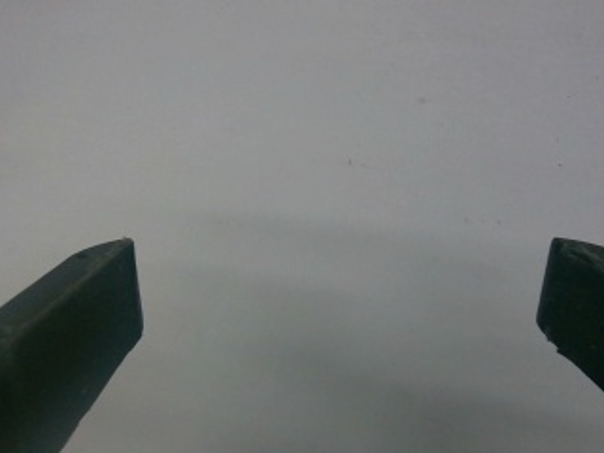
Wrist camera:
Q: Which lies at the greater depth: the point at column 80, row 267 or the point at column 312, row 242? Reply in plain English.
A: The point at column 312, row 242, I'd say.
Q: Does the gap between the lens and the point at column 380, row 170 exceed 10 cm?
A: yes
Q: Looking at this photo, what's the depth of the point at column 104, row 83, in centimetres? Reply in plain English.
A: About 21 cm from the camera.
Q: Need the camera-distance difference: the point at column 299, row 48 minus the point at column 501, row 110. (in centimetres) Reply in plain English.
A: I'd say 3 cm.
Q: At what distance from the camera does the point at column 525, row 168 appear, in centimetres? Reply in plain English.
A: The point at column 525, row 168 sits about 17 cm away.
Q: Determine the distance from the point at column 380, row 170 to the point at column 501, row 110. (in centimetres) Reply in plain English.
A: Straight line: 7 cm.
Q: how far apart the point at column 525, row 168 and the point at column 80, row 267
(in centimetres) Reply in plain English.
A: That's roughly 16 cm.
Q: Any idea how far the point at column 104, row 83 is from the point at column 299, row 48, in centimetres? Reply in plain English.
A: The distance is about 10 cm.
